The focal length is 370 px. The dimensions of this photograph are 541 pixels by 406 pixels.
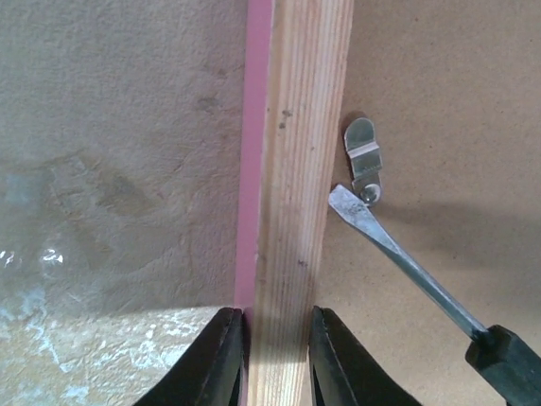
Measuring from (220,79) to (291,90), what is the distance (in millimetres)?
22

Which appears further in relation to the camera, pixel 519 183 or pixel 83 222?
pixel 519 183

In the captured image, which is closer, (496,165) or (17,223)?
(17,223)

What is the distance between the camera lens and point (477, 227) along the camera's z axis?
11.5cm

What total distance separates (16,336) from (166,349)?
0.123 ft

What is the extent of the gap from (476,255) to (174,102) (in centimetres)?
10.4

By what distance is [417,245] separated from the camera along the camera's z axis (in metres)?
0.110

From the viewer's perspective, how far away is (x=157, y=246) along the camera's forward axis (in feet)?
0.306

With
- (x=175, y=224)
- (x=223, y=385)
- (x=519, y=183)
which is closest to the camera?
(x=223, y=385)

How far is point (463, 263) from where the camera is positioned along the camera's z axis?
119 mm

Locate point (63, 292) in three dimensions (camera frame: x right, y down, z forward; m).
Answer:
(-0.051, 0.022, 0.091)

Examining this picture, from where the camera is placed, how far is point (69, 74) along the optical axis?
0.243 ft

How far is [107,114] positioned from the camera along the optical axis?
7.9 centimetres

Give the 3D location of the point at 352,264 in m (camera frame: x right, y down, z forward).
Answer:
(0.024, 0.018, 0.109)

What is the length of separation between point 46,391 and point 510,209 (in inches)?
5.75

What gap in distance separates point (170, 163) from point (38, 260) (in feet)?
0.126

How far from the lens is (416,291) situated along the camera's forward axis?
12.1 centimetres

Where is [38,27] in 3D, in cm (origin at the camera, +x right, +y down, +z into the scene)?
(-4.5, -3.4, 7.0)

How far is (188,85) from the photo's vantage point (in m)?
0.081

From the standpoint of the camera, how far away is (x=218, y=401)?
2.60 inches

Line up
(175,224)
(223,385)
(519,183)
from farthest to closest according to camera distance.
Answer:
(519,183) → (175,224) → (223,385)

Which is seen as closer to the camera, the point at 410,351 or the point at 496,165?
the point at 496,165

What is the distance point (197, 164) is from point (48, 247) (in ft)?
0.130
